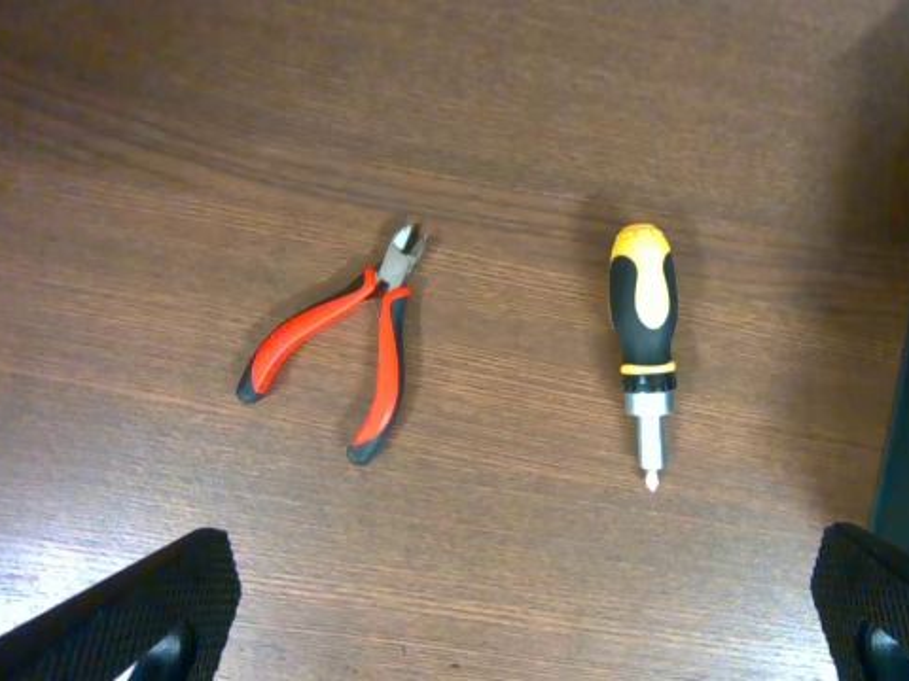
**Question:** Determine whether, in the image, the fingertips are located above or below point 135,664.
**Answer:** In the image, the fingertips are above point 135,664.

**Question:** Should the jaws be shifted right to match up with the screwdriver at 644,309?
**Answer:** Yep.

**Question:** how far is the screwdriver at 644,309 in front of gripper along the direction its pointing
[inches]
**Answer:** In the pointing direction, the distance still to close between the jaws and the screwdriver at 644,309 is 6.8 inches.

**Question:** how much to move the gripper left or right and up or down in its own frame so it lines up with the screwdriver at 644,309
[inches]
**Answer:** To center the screwdriver at 644,309 on the tool axis, the gripper moves 2.0 inches to the right and 1.3 inches down.

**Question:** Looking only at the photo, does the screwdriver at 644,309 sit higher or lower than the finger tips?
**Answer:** The screwdriver at 644,309 is higher in the photo.

